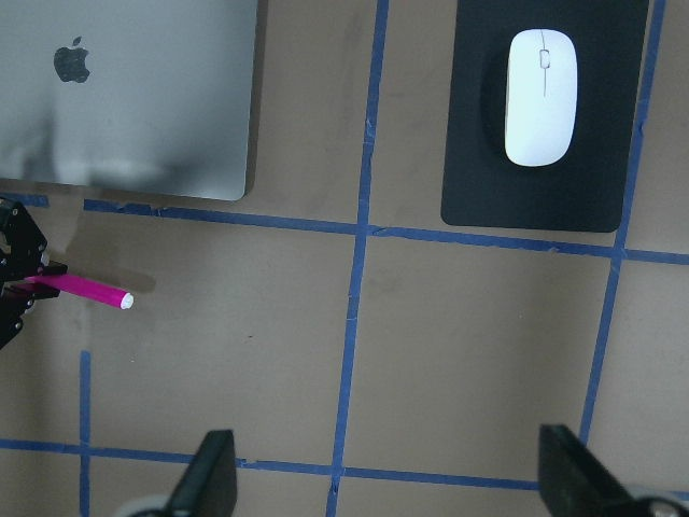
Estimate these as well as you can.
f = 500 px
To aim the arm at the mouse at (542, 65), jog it 14.9 centimeters to the right and 18.9 centimeters up.
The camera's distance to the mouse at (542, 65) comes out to 41.5 centimeters.
